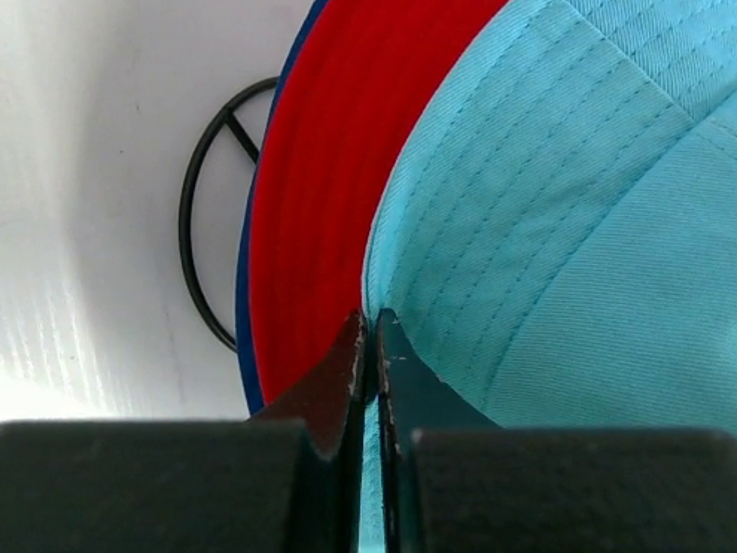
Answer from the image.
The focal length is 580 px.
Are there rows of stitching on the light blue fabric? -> Yes, several curved rows of stitching run along it.
Looking at this photo, what's the depth of the spot at column 417, row 225 in inches? A rough figure will do. Just the number. -> 6
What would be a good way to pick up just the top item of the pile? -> Pinch only the edge of its brim and lift slowly, so the layers underneath stay put.
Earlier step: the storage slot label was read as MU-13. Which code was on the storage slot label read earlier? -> MU-13
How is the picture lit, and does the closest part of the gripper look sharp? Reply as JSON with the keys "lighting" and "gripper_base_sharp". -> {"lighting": "bright, with soft shadows on the pale surface", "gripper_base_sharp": false}
